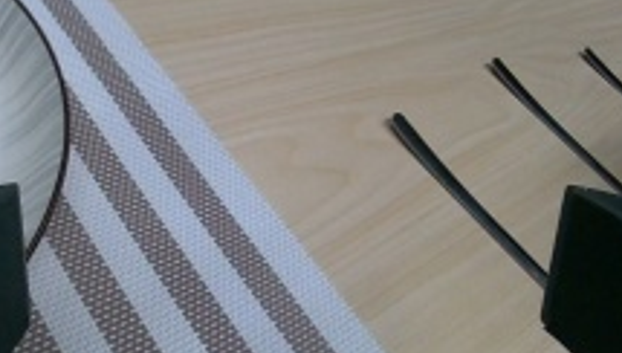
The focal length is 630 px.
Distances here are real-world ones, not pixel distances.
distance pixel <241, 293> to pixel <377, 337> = 2 in
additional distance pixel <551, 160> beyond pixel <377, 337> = 4 in
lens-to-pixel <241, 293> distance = 7 in
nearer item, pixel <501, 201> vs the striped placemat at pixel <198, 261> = the striped placemat at pixel <198, 261>
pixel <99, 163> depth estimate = 8 in
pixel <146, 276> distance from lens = 7 in
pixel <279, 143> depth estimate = 9 in
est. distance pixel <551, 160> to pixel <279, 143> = 5 in
